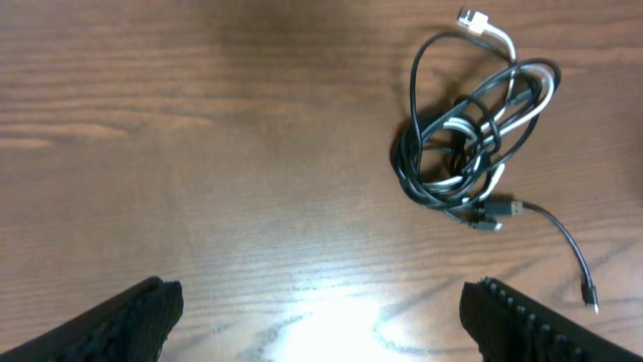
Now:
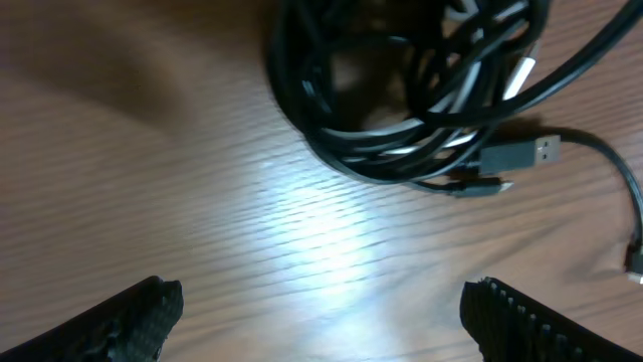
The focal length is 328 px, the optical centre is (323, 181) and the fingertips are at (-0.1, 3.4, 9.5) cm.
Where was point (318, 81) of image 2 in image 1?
[415, 162]
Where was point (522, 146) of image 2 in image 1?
[504, 203]
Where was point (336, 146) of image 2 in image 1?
[419, 187]
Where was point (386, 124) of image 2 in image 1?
[442, 180]
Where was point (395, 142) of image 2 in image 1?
[447, 187]
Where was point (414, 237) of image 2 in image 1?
[449, 255]
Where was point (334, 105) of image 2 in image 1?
[418, 174]
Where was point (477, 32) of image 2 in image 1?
[478, 146]
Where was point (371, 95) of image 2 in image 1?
[432, 174]
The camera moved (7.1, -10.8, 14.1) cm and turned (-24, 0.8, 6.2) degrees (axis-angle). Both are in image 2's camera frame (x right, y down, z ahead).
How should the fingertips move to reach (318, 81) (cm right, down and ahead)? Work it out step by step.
In image 1: (415, 162)
Lens distortion: small
With the camera's turn undone = (415, 162) rotated by (24, -0.8, -6.2) degrees = (411, 1)
Shift in x = 411 − 318 = 93 px
Pixels from centre = 411 − 323 = 88 px
Depth = (focal length × move right − pixels from centre × move ahead) / shift = (328 × 7.1 − 88 × 14.1) / 93 = (2328.8 − 1240.8) / 93 = 1088 / 93 = 11.7 cm
Right of the camera = (x − centre x) × depth / focal length = (318 − 323) × 11.7 / 328 = -0.2 cm
Down from the camera = (y − centre y) × depth / focal length = (81 − 181) × 11.7 / 328 = -3.6 cm
Offset = (right, down, depth) − fingertips = (-0.2, -3.6, 11.7) − (-0.1, 3.4, 9.5) = (-0.1, -7.0, 2.2) cm
Between the fingers? no
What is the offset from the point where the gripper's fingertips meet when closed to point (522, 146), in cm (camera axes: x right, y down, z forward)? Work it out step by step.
In image 1: (504, 203)
Lens distortion: small
With the camera's turn undone = (504, 203) rotated by (24, -0.8, -6.2) degrees = (505, 40)
Shift in y = 40 − 146 = -106 px
Pixels from centre = 40 − 181 = -141 px
Depth = (focal length × move down − pixels from centre × move ahead) / shift = (328 × (-10.8) − (-141) × 14.1) / (-106) = (-3542.4 − (-1988.1)) / (-106) = -1554.3 / (-106) = 14.7 cm
Right of the camera = (x − centre x) × depth / focal length = (522 − 323) × 14.7 / 328 = 8.9 cm
Down from the camera = (y − centre y) × depth / focal length = (146 − 181) × 14.7 / 328 = -1.6 cm
Offset = (right, down, depth) − fingertips = (8.9, -1.6, 14.7) − (-0.1, 3.4, 9.5) = (9.0, -5.0, 5.2) cm
Between the fingers? no
